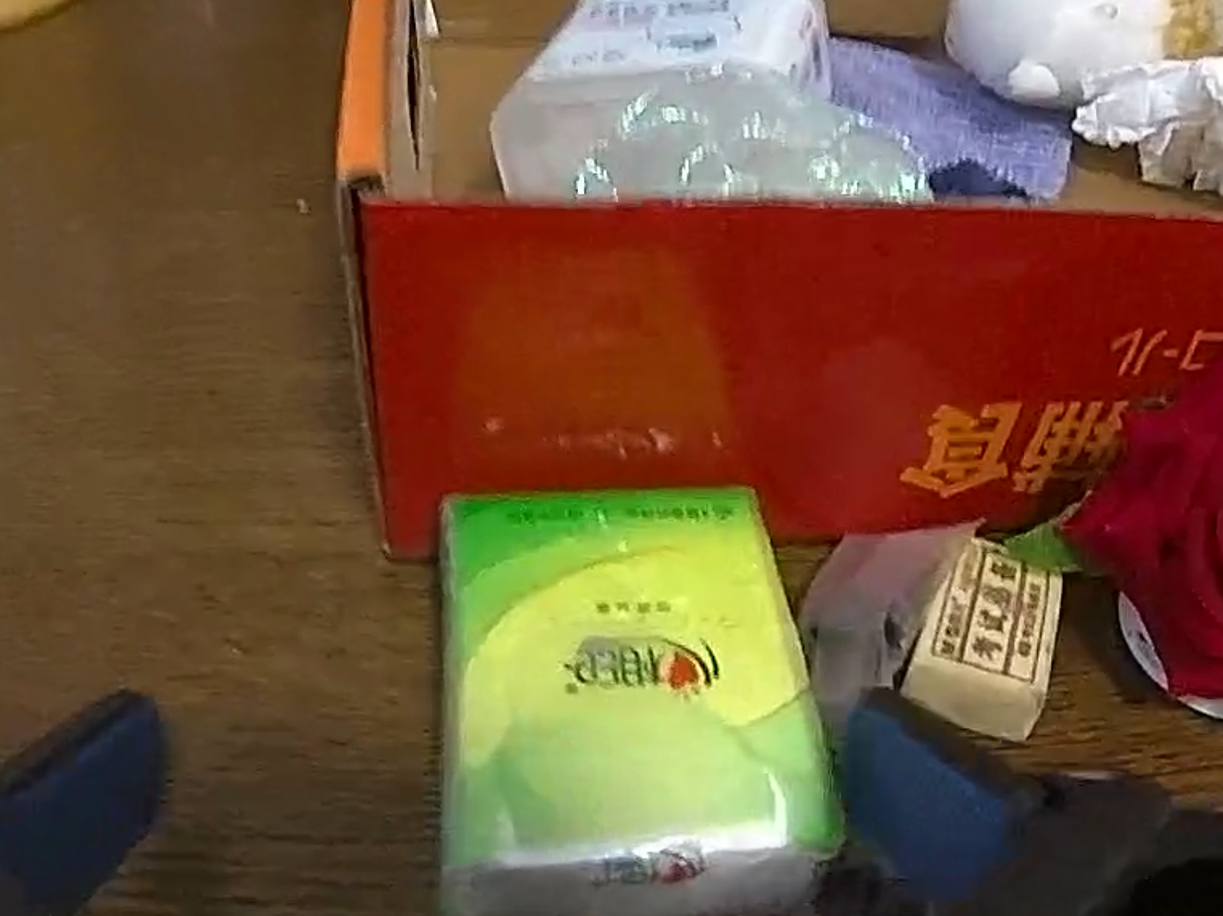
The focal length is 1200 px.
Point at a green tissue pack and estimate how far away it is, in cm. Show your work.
Location: (628, 717)
Edge pixels: (441, 713), (813, 706)
Size in the image = √((813 - 441)² + (713 - 706)²) = 372 px
Physical size ≈ 5.0 cm
Depth = focal length · physical size / size in the image = 1200 · 5.0 / 372 = 16.1 cm
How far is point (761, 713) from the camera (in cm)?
15.4
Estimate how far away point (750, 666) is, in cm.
16.0
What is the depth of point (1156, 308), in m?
0.169
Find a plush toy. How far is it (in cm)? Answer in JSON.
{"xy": [1190, 15], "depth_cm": 29.7}
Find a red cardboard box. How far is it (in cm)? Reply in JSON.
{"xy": [837, 364], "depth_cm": 17.3}
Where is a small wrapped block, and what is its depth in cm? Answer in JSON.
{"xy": [989, 637], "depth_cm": 17.2}
